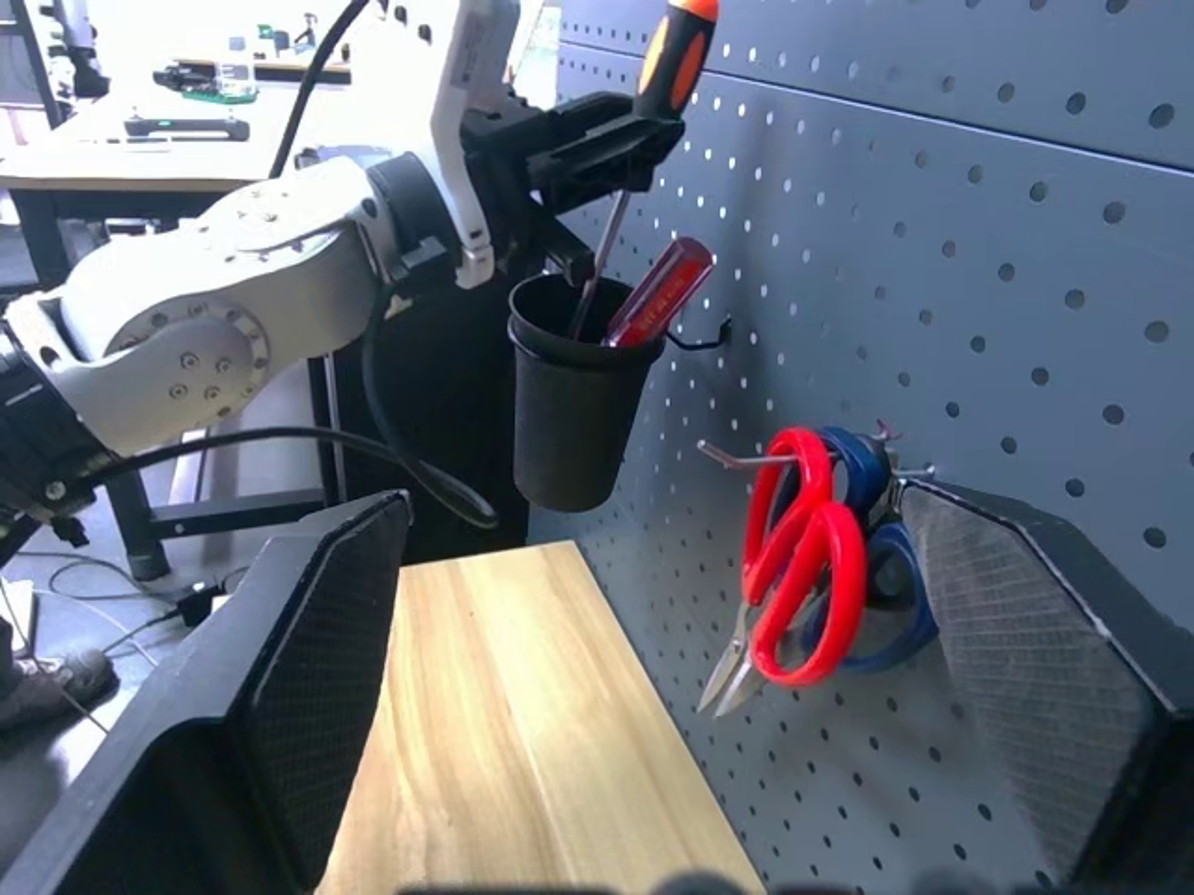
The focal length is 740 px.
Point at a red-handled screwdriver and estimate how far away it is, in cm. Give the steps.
Position in the image: (653, 295)
Endpoints: (622, 345), (701, 243)
Span in the image = sqrt((701 - 622)**2 + (345 - 243)**2) = 129 px
True span ~ 6.0 cm
Depth = focal length * true span / span in the image = 740 * 6.0 / 129 = 34.4 cm
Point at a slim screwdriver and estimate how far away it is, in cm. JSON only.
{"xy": [676, 60], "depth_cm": 29.5}
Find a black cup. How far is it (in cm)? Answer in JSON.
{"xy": [569, 409], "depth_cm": 36.3}
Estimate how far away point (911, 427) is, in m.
0.26
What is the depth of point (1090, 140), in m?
0.19
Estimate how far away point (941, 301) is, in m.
0.24
